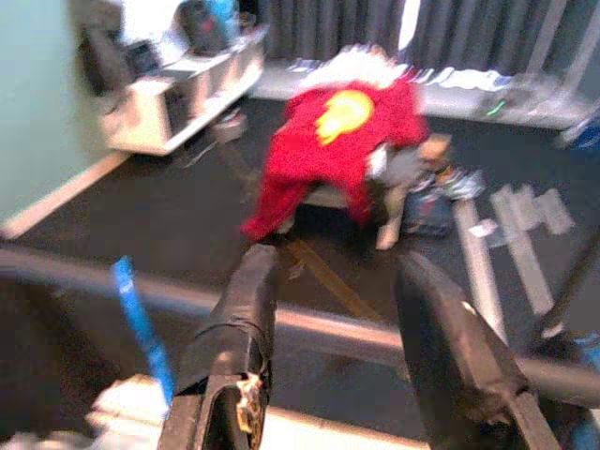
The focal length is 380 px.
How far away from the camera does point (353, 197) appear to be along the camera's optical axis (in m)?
1.249

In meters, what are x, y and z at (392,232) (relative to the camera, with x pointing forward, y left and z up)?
(1.507, -0.366, -0.041)

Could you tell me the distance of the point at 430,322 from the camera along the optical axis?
2.95 inches

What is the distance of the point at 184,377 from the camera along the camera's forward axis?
2.48 inches

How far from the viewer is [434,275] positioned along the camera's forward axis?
0.281 ft

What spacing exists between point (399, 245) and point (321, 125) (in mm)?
582

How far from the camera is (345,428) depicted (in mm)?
1004

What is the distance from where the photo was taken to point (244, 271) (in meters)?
0.087

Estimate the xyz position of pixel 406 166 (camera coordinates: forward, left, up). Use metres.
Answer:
(1.293, -0.363, 0.190)

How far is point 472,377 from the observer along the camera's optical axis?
0.063 meters

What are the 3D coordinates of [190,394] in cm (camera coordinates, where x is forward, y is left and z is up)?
(6.1, 1.8, -2.8)

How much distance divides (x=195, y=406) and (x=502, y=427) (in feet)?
0.159

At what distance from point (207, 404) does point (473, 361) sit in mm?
45

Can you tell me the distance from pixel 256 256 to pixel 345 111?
1365 mm

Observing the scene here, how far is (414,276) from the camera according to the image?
86 millimetres

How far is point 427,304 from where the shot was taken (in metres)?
0.077
